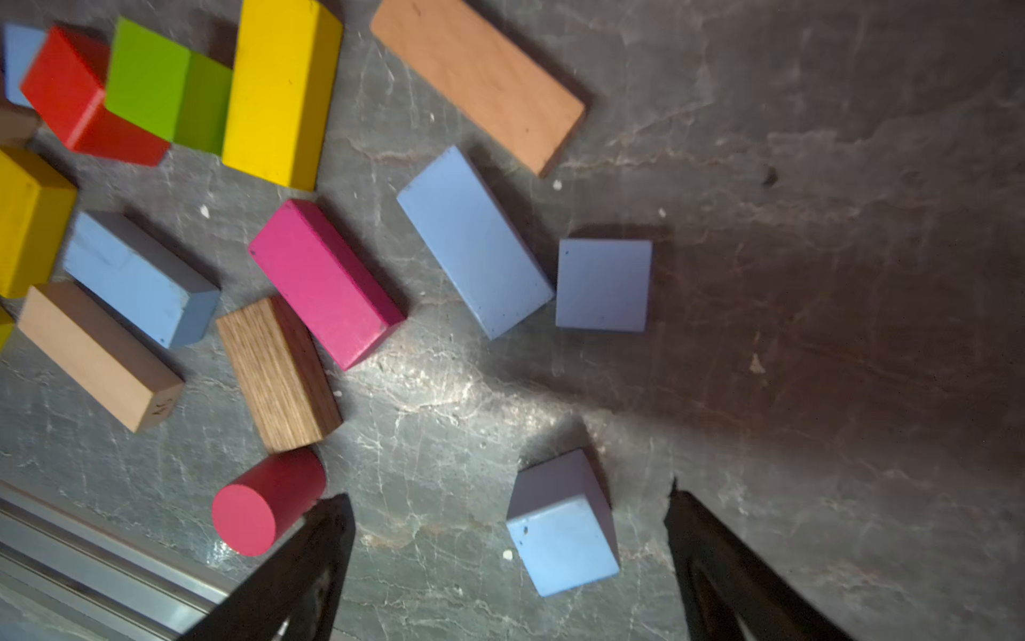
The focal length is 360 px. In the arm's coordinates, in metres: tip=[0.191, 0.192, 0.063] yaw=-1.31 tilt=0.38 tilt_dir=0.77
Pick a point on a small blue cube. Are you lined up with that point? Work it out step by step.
Small blue cube: pixel (564, 532)
Where the gripper would land: (533, 427)
Offset right in the image ≈ 0.014 m
Offset up in the image ≈ -0.020 m
Image right, in the arm's axes = (cos(yaw), sin(yaw)) = (cos(-1.31), sin(-1.31)) = (0.258, -0.966)
Image up, in the arm's axes = (-sin(yaw), cos(yaw)) = (0.966, 0.258)
Move = offset right * image right + offset up * image up = 0.014 * (0.258, -0.966) + (-0.020) * (0.966, 0.258) = (-0.016, -0.019) m
New position = tip + move = (0.191, 0.192) + (-0.016, -0.019) = (0.175, 0.173) m
Length of the move = sqrt((-0.016)^2 + (-0.019)^2) = 0.025 m
Lined up (within 0.02 m)? 0.025 >= 0.02, so no
